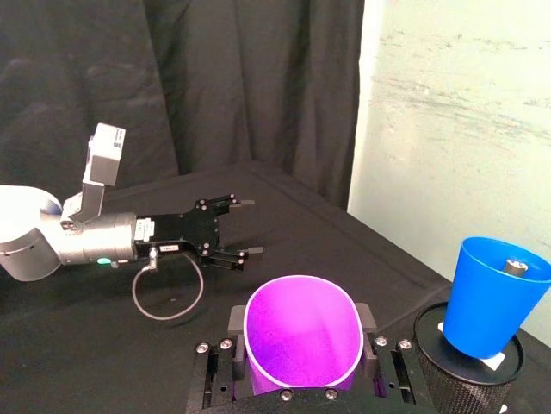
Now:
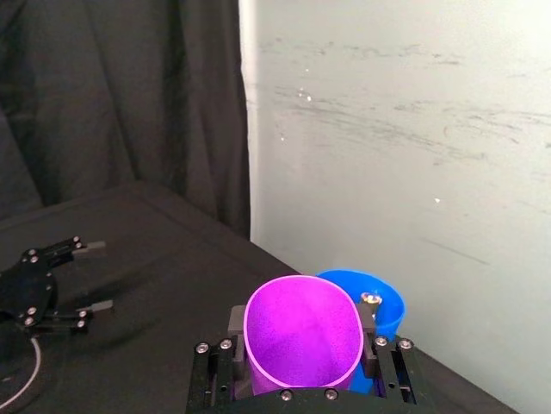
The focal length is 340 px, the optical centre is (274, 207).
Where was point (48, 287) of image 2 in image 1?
[216, 230]
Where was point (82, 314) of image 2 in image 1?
[241, 254]
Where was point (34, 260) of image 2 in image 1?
[204, 207]
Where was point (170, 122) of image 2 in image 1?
[287, 108]
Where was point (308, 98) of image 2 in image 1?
[426, 91]
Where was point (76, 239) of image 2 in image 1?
[232, 196]
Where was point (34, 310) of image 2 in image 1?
[208, 245]
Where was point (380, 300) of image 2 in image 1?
[526, 267]
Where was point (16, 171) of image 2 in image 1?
[164, 142]
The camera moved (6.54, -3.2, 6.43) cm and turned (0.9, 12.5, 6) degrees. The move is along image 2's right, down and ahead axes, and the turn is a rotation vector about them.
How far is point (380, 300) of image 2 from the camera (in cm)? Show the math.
Match in image 1: (526, 267)
Lens distortion: small
Without the rotation = (526, 267) rotated by (-0.9, -12.5, -6) degrees = (430, 245)
Parallax in y = 245 - 300 = -55 px
Pixels from centre = 245 - 207 = 38 px
Depth = (focal length · move down - pixels from centre · move ahead) / parallax = (340 · (-3.2) - 38 · 6.43) / (-55) = (-1088 - 244.34) / (-55) = -1332.34 / (-55) = 24.2 cm
